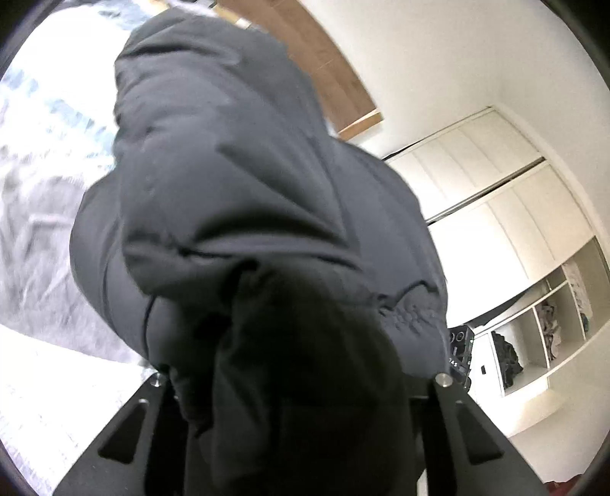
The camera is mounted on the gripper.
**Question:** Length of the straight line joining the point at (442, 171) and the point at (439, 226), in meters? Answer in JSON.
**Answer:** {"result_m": 0.546}

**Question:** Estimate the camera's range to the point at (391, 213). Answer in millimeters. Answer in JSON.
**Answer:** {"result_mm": 172}

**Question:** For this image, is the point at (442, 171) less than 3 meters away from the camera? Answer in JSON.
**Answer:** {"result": true}

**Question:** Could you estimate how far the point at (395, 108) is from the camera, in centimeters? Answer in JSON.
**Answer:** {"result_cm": 160.3}

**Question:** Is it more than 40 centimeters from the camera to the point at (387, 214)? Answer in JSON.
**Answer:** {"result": false}

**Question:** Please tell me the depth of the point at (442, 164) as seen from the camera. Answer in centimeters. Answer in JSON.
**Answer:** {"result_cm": 177.4}

